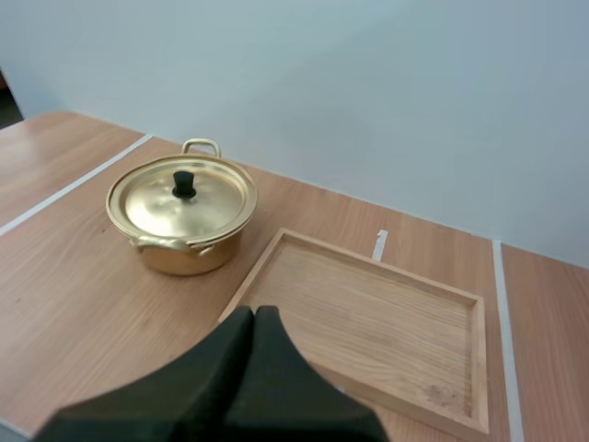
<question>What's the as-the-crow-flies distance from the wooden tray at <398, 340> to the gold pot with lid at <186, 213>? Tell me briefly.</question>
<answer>Approximately 0.265 m.</answer>
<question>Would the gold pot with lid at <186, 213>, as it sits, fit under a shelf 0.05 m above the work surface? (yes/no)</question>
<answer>no</answer>
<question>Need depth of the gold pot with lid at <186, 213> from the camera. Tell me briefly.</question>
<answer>Estimated at 0.391 m.</answer>
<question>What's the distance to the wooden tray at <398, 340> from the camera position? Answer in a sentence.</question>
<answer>The wooden tray at <398, 340> sits about 0.375 m away.</answer>
